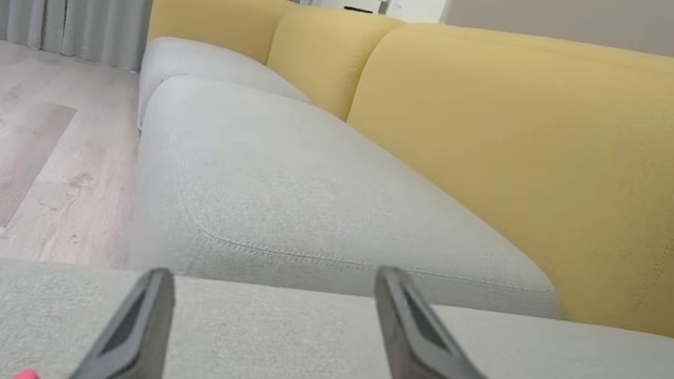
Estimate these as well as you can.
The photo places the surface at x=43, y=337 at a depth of two hundred forty-five millimetres.
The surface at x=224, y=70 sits one thousand seven hundred seventy-nine millimetres from the camera.
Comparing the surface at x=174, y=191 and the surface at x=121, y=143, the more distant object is the surface at x=121, y=143.
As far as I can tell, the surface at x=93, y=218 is one thousand one hundred seventy-four millimetres from the camera.
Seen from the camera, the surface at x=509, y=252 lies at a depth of seven hundred eighty-six millimetres.
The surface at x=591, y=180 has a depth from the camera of eight hundred four millimetres.
